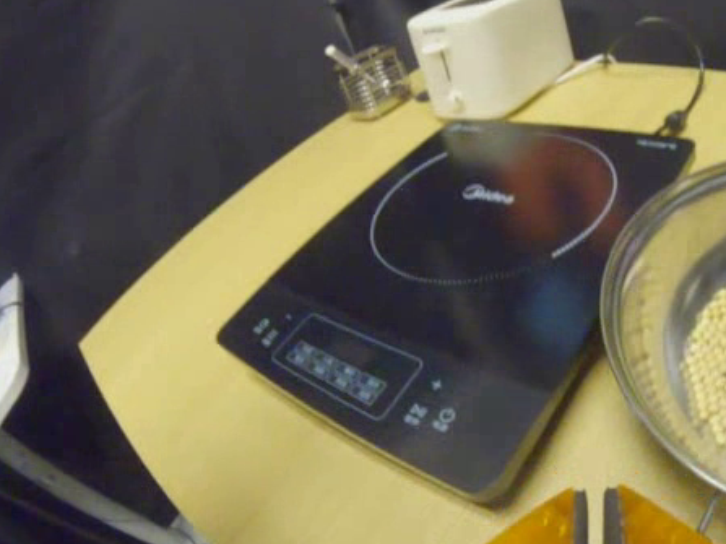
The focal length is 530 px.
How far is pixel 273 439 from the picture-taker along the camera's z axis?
0.35m

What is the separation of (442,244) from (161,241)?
0.98 m

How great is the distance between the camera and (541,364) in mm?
250

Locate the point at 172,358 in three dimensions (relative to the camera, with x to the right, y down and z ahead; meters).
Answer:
(-0.191, 0.086, 0.480)

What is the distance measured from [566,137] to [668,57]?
16.76 inches

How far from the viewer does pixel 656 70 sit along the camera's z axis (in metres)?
0.59

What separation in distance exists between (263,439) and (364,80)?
0.56 metres

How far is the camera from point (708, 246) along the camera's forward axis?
10.54 inches

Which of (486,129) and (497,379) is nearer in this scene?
(497,379)

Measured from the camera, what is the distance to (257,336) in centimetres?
34.4

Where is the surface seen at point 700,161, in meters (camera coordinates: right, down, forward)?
(0.308, -0.126, 0.409)

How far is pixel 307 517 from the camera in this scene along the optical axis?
0.29 meters

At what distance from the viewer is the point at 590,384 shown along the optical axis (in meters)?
0.28

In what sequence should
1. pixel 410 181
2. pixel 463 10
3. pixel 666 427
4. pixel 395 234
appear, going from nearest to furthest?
pixel 666 427, pixel 395 234, pixel 410 181, pixel 463 10

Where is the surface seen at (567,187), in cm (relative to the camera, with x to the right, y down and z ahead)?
(14.6, -7.2, 35.8)

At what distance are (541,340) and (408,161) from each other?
0.27 meters

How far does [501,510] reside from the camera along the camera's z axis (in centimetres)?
24.8

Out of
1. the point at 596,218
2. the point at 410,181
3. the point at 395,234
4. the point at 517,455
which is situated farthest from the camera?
the point at 410,181

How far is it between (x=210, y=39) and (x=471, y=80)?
57.6 cm

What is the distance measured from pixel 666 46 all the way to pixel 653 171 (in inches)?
18.74

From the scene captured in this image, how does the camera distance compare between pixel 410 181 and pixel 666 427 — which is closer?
pixel 666 427

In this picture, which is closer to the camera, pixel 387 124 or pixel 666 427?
pixel 666 427

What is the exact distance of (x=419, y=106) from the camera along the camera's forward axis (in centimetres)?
72.1
